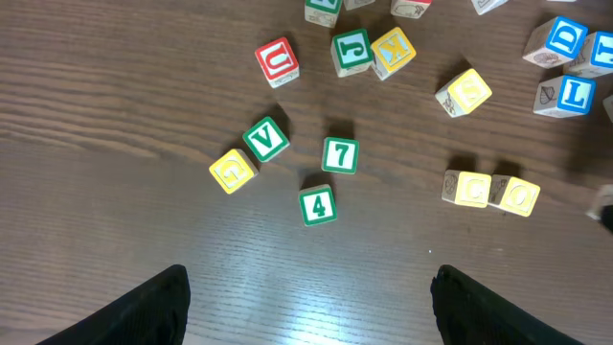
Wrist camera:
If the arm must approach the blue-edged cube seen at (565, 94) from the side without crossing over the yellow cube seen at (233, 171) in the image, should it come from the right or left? right
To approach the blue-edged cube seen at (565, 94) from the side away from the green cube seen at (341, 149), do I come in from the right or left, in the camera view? right
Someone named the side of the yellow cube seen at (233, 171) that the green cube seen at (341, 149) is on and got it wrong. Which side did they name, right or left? left
